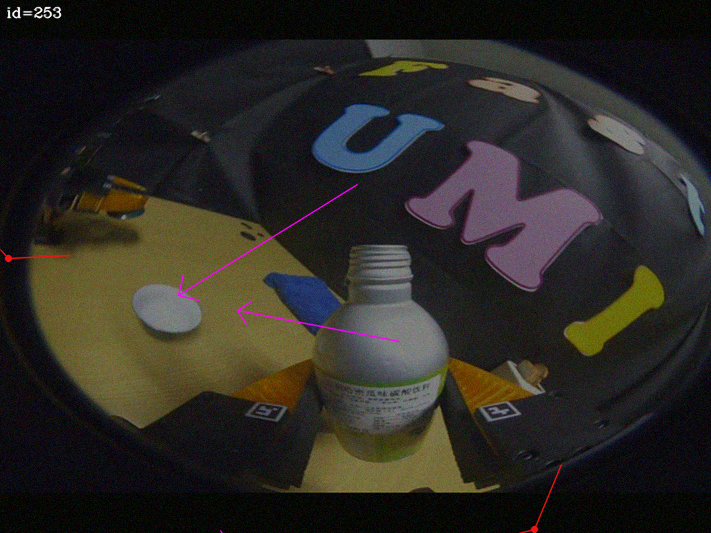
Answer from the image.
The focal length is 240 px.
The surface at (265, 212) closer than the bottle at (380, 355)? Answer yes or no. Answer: No.
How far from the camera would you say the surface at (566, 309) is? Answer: 34.8 centimetres.
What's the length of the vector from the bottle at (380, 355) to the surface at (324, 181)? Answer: 57.0 centimetres.
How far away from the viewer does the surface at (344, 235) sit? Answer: 58.1 centimetres.
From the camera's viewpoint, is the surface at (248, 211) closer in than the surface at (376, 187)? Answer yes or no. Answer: No.
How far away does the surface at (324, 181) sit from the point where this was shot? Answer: 56.7 centimetres.
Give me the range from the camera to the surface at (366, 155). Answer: 50.2 centimetres.
